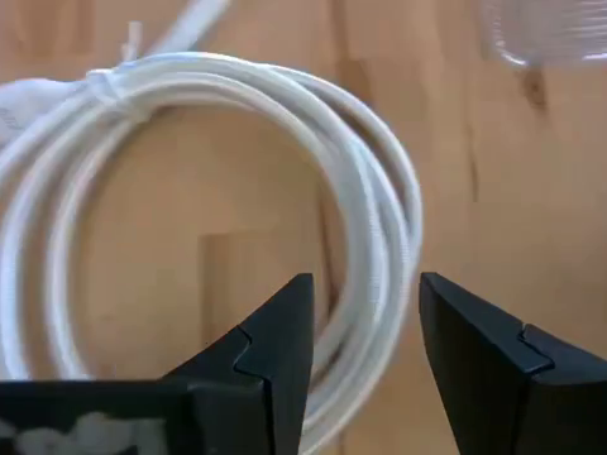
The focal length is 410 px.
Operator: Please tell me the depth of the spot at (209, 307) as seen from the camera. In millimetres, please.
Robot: Depth: 147 millimetres.
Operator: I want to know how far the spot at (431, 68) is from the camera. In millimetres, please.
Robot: Somewhere near 154 millimetres.
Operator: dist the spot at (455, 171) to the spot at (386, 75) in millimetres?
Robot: ~46 millimetres
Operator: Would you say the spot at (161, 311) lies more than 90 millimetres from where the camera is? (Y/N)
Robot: Y
